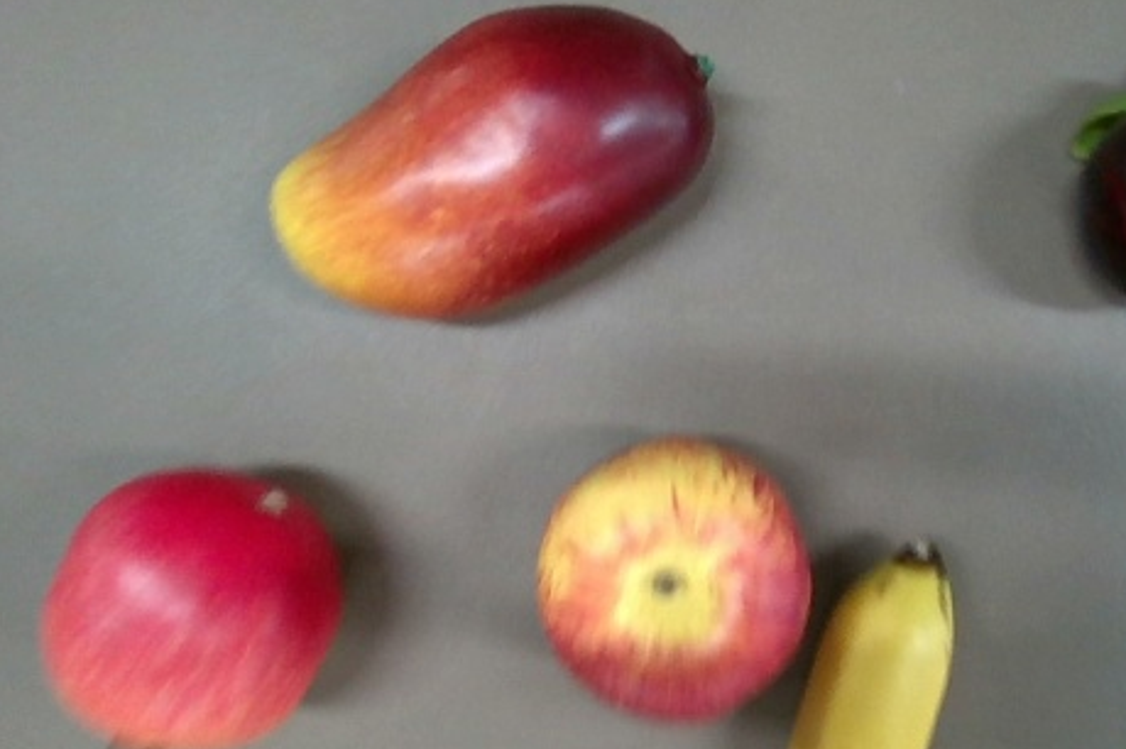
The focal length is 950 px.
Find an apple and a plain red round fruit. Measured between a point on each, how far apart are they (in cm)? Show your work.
Apple: pixel (674, 583), depth: about 23.6 cm
Plain red round fruit: pixel (189, 615), depth: about 23.7 cm
Offset across the image: about 12.2 cm
Depth offset = 23.7 - 23.6 = 0.1 cm
Total distance = sqrt(offset across the image^2 + depth offset^2) = sqrt(12.2^2 + 0.1^2) = 12.2 cm
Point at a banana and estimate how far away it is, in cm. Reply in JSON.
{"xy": [879, 662], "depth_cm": 26.4}
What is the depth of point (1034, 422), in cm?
28.8
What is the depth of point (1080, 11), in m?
0.273
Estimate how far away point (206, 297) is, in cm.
29.9
